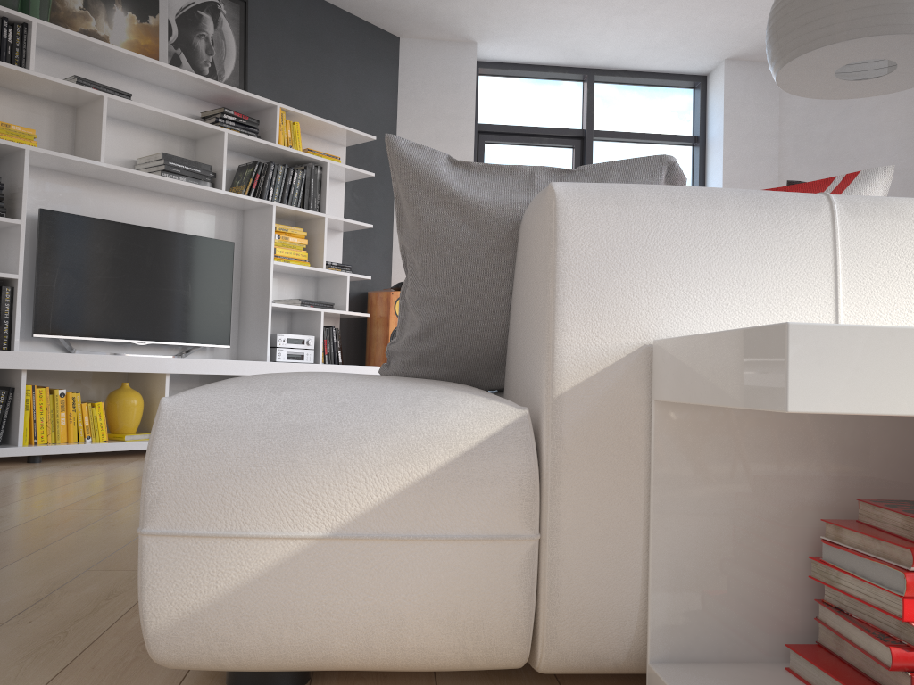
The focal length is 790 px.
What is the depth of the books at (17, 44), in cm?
371.8
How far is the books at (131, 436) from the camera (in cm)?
404.6
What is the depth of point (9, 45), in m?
3.683
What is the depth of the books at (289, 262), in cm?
493.8
